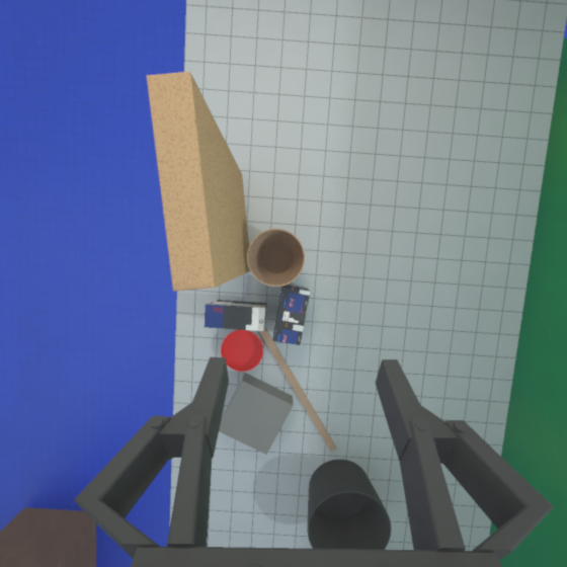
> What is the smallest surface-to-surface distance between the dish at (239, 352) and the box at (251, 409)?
7 millimeters.
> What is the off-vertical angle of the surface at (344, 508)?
90°.
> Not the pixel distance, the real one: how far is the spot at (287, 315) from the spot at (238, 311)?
72 millimeters.
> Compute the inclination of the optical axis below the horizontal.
85°.
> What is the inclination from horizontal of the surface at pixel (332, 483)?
84°.
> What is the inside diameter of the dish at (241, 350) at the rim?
67 millimeters.
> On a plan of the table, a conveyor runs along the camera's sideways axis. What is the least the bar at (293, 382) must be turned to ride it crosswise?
30°.
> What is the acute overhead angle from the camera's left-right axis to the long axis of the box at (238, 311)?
4°.
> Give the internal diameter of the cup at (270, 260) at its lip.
74 millimeters.
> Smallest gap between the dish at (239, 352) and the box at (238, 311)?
9 millimeters.
